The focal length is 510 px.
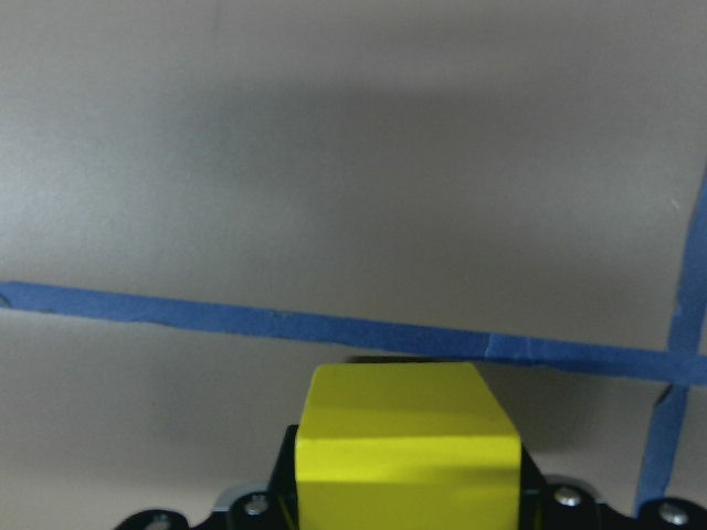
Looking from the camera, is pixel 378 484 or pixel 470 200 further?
pixel 470 200

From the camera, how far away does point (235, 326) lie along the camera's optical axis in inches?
6.74

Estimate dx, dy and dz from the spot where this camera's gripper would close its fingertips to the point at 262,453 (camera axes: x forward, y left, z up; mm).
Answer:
(16, 45, -7)

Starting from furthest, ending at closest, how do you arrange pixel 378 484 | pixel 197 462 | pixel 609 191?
1. pixel 197 462
2. pixel 609 191
3. pixel 378 484

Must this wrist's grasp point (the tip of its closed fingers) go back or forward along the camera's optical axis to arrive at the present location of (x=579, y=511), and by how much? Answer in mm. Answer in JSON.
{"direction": "back", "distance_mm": 56}

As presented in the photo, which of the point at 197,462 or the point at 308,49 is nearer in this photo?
the point at 308,49

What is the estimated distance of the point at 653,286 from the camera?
0.158m

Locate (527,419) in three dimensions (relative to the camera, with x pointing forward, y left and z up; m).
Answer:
(0.168, -0.056, -0.050)

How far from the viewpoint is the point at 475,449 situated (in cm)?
11.5

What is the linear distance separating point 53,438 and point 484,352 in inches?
6.07

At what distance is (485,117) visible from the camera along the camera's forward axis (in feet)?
0.511

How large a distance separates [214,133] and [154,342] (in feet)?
0.241

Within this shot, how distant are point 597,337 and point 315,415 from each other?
9.4cm

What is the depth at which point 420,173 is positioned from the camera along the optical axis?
160 mm

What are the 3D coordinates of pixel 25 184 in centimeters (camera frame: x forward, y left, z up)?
(17.0, 11.0, 2.7)

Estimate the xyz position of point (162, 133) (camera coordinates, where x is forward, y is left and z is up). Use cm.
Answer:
(16.4, 6.2, 4.3)

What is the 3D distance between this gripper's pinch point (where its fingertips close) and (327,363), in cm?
3.5

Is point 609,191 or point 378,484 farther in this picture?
point 609,191

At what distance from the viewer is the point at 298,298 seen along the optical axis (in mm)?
168

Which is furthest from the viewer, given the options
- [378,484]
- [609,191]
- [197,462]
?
[197,462]

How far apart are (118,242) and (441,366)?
11.2cm

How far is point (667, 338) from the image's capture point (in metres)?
0.160

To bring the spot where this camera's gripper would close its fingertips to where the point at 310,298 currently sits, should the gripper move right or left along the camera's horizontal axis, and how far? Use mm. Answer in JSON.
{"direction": "left", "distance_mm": 27}

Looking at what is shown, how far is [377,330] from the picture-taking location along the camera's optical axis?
168 mm

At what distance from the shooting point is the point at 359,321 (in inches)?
6.60

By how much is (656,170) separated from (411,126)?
2.95 inches

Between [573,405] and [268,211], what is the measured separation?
117mm
